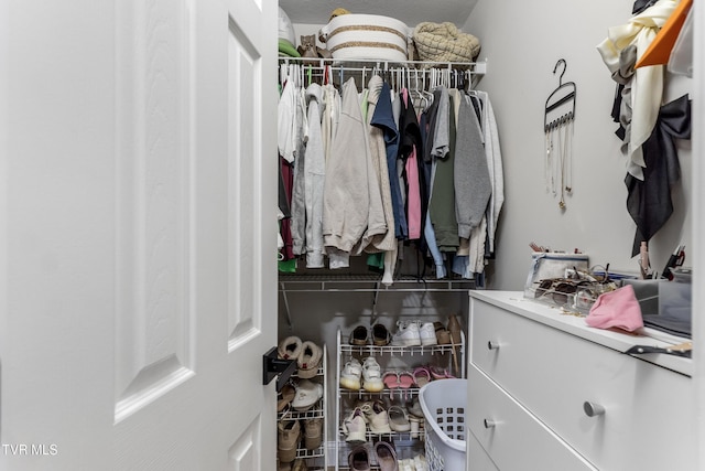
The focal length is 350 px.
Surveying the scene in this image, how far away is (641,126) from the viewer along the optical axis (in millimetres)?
729

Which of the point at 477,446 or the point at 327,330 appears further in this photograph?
the point at 327,330

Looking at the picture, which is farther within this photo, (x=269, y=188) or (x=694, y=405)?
(x=269, y=188)

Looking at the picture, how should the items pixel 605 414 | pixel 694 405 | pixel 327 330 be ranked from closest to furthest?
1. pixel 694 405
2. pixel 605 414
3. pixel 327 330

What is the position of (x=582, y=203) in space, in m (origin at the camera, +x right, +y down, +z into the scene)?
(0.69, -0.10, 1.04)

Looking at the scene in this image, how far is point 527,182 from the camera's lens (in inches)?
52.8

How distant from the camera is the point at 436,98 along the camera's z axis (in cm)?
153

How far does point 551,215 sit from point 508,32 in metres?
0.85

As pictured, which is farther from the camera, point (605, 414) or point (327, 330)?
point (327, 330)

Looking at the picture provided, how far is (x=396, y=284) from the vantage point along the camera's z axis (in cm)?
195

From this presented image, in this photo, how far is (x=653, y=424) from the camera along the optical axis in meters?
0.47

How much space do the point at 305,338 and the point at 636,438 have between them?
166 cm

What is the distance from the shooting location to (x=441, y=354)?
1.95m

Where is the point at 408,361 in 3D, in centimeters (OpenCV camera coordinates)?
(32, 73, 200)

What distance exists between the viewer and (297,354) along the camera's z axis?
5.71ft

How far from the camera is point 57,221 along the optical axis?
0.83 feet

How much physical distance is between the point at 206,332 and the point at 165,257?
0.13 metres

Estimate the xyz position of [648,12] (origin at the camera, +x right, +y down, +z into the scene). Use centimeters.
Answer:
(60, -45, 70)

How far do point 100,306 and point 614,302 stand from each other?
73 centimetres

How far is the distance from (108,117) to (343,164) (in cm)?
116

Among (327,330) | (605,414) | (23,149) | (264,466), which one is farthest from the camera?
(327,330)

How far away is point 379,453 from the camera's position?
1.71m

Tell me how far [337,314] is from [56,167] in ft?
6.00
